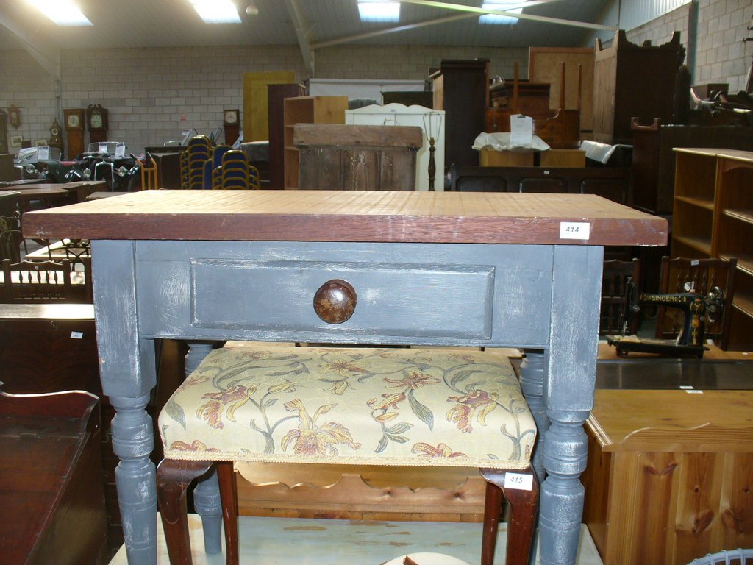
Operator: So which is further, the table's plank top @ [344, 218] or the singer sewing machine? Return JSON.
Robot: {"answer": "singer sewing machine"}
Operator: Please determine how far apart the table's plank top @ [344, 218] and the singer sewing machine @ [689, 330] are. Give it in feet. Return JSON.
Robot: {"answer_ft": 5.0}
Operator: Range to point [186, 441]? Give it in feet. Return JSON.
Robot: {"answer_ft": 6.2}
Operator: Give me the range from the camera to point [586, 342]. Give it in feet. Return JSON.
Robot: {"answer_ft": 6.0}
Operator: How far is point [586, 342] away from point [186, 441]? Give it in feet. Return JSON.
Robot: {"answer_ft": 2.3}
Operator: Quick one: depth of point [140, 320]? Give it in feet. Return JSON.
Robot: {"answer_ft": 6.2}
Operator: Point [140, 320] is how far from point [310, 385]? Give it in feet. Return JSON.
Robot: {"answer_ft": 1.0}
